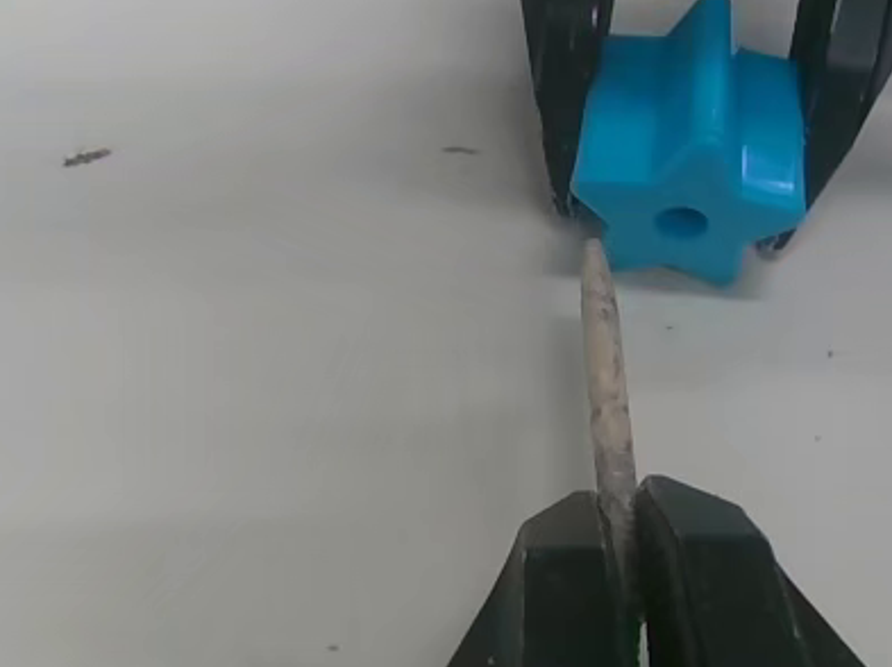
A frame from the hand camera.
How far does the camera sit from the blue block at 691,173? about 126 millimeters
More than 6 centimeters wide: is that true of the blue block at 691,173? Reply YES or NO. NO
